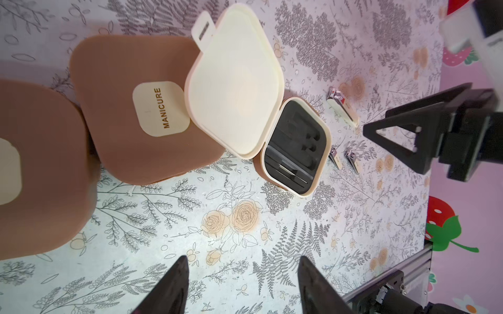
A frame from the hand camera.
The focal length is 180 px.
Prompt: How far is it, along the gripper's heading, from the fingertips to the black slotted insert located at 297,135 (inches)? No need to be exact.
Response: 6

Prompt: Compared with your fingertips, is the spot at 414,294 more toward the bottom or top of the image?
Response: bottom

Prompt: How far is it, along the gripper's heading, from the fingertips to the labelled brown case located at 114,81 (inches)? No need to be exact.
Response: 3

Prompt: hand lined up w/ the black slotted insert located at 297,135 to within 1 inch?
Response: no

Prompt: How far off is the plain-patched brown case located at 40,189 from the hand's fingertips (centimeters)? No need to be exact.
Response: 14

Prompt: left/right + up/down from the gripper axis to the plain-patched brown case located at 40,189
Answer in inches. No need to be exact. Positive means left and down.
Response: [+5, -1]

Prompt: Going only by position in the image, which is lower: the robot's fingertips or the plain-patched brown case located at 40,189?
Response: the robot's fingertips

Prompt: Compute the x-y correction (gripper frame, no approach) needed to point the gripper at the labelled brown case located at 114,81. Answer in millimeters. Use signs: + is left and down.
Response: [+95, -80]

